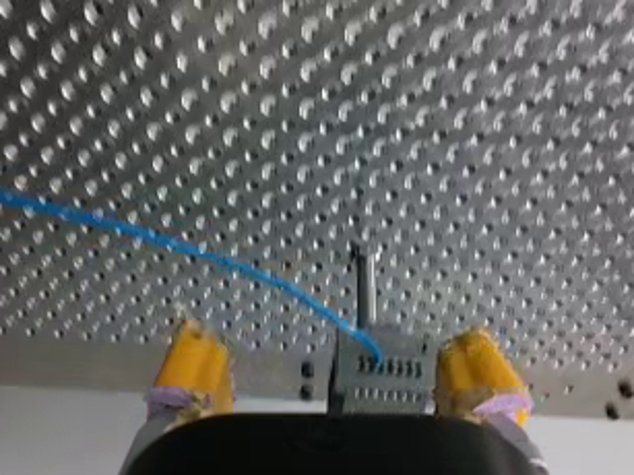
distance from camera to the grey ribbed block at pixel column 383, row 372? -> The camera sees the grey ribbed block at pixel column 383, row 372 at a depth of 26.5 cm.
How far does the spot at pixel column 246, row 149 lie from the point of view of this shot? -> The distance from the camera to the spot at pixel column 246, row 149 comes out to 33.8 cm.
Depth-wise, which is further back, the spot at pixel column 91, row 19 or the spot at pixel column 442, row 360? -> Comparing the spot at pixel column 442, row 360 and the spot at pixel column 91, row 19, the more distant object is the spot at pixel column 91, row 19.
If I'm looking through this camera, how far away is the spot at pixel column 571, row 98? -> The spot at pixel column 571, row 98 is at a depth of 31.0 cm.
